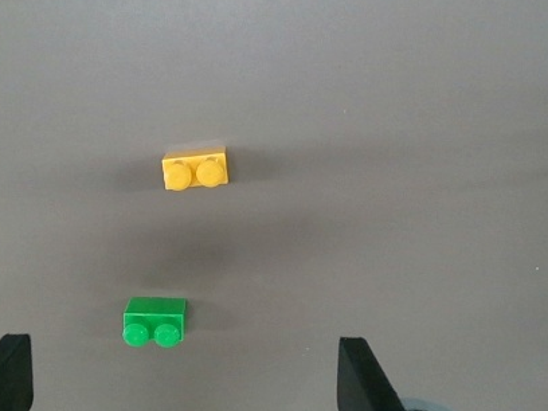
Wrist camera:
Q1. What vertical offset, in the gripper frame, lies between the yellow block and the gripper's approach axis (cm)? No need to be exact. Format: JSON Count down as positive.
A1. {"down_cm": -2}

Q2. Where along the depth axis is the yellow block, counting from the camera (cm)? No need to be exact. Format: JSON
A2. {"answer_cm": 51}

